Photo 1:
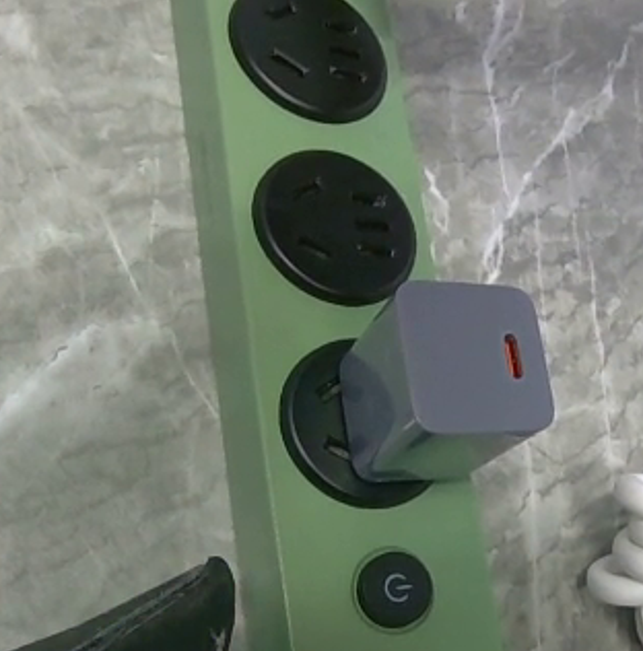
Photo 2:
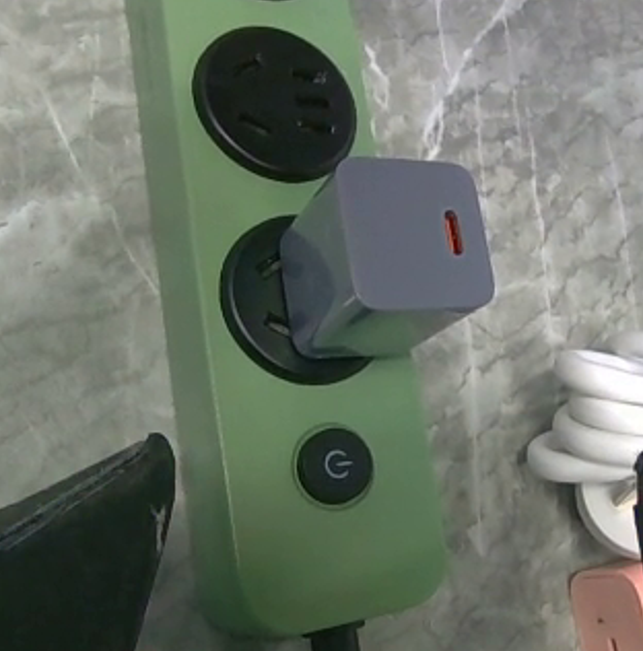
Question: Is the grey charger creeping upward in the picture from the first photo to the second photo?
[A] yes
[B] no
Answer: A

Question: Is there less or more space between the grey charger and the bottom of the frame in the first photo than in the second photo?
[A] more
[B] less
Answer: B

